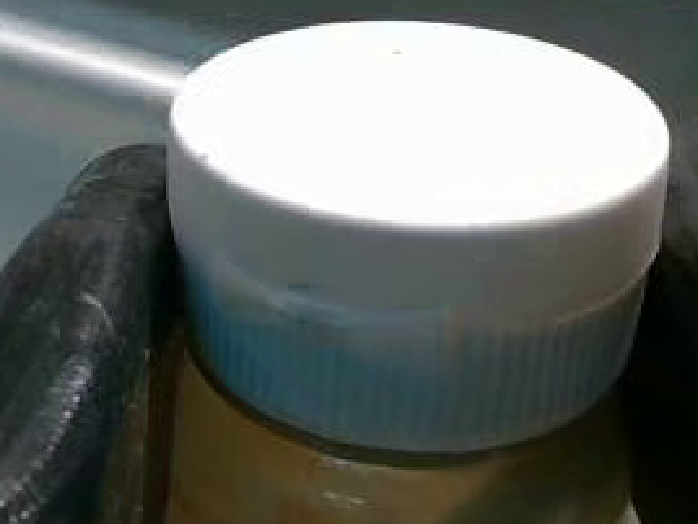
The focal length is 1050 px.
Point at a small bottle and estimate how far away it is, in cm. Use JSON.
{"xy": [416, 208], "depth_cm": 6.6}
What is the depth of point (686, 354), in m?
0.071
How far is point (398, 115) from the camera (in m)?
0.080
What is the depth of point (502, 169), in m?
0.071
